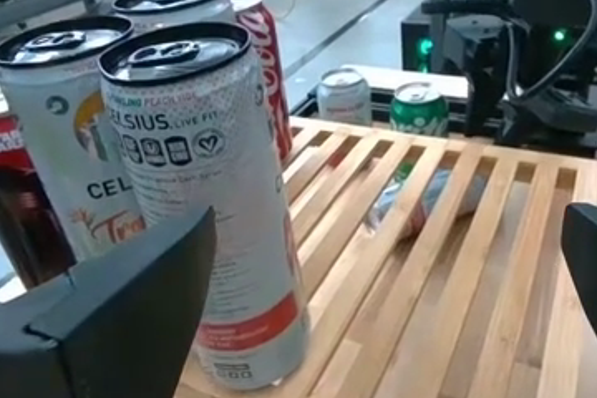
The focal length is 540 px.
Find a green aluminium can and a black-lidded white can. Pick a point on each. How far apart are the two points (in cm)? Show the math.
Green aluminium can: at (417, 108), depth ≈ 59.1 cm
Black-lidded white can: at (181, 73), depth ≈ 17.1 cm
Gap across the image ≈ 13.1 cm
Depth gap = 59.1 − 17.1 = 42.0 cm
Straight-line distance = √(gap across the image² + depth gap²) = √(13.1² + 42.0²) = 44.0 cm
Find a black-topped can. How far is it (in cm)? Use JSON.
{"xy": [45, 58], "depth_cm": 19.7}
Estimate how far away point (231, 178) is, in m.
0.188
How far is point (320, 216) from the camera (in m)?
0.354
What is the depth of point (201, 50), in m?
0.189
